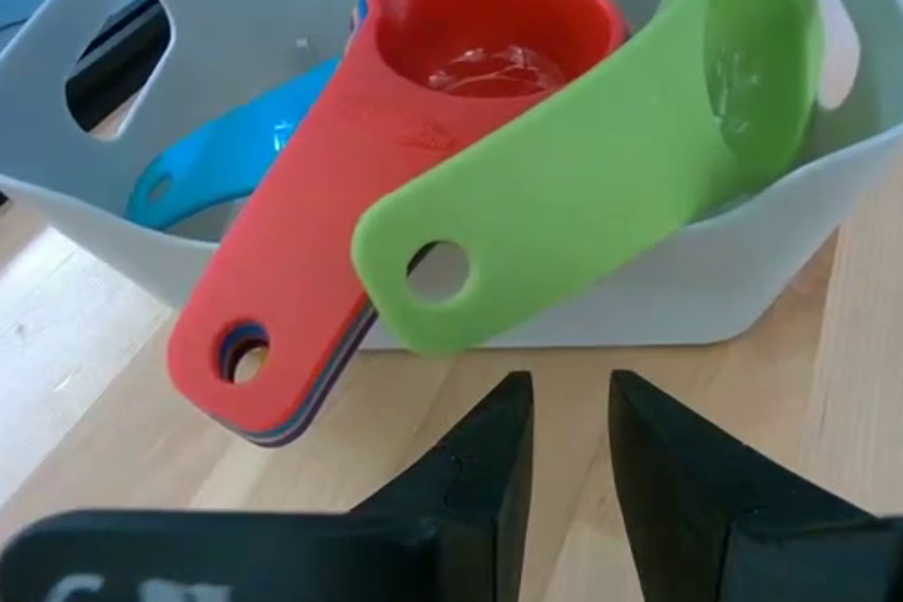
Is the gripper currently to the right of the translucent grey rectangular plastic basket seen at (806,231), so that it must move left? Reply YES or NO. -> NO
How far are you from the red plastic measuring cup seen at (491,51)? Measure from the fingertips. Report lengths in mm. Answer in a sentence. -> The red plastic measuring cup seen at (491,51) is located 102 millimetres from the end effector's fingertips.
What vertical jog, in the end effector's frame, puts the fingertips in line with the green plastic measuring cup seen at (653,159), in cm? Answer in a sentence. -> The TCP, moving up or down in gripper coordinates to center on the green plastic measuring cup seen at (653,159), needs to go 4.1 centimetres up.
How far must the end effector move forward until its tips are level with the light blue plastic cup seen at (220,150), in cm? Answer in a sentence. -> The light blue plastic cup seen at (220,150) lies ahead of the gripper tips, along the gripper axis, by 5.5 centimetres.
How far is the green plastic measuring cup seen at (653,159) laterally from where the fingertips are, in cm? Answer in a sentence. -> With respect to the gripper tips, the lateral displacement of the green plastic measuring cup seen at (653,159) is 1.6 centimetres right.
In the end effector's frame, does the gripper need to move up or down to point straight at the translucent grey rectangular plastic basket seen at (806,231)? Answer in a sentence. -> In the gripper's frame, the vertical direction toward the translucent grey rectangular plastic basket seen at (806,231) is up.
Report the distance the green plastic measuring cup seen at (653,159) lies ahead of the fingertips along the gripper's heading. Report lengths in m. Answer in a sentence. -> Ignoring sideways offset, the green plastic measuring cup seen at (653,159) is ahead of the fingertips along the approach axis by 0.016 metres.
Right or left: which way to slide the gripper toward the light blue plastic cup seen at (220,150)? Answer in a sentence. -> To reach the light blue plastic cup seen at (220,150), the hand has to go left.
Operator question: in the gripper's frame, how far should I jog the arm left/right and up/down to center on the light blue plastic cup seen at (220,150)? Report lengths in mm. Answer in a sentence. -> In the tool frame, pointing the fingers straight at the light blue plastic cup seen at (220,150) calls for a shift of 85 millimetres left and 39 millimetres up.
